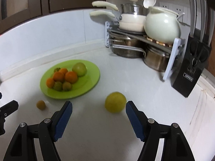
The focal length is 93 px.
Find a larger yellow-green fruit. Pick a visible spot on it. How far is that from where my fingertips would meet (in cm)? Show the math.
Where the fingertips would meet: at (99, 102), depth ≈ 12.9 cm
Larger yellow-green fruit: at (115, 104), depth ≈ 19.3 cm
Forward = object depth - fingertip depth = 19.3 - 12.9 = 6.4 cm
Right of the fingertips ≈ 3.5 cm
Down from the fingertips ≈ 2.4 cm
Distance = √(forward² + right² + down²) = √(6.4² + 3.5² + 2.4²) = 7.7 cm
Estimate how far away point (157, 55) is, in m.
0.315
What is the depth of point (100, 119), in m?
0.204
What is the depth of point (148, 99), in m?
0.240
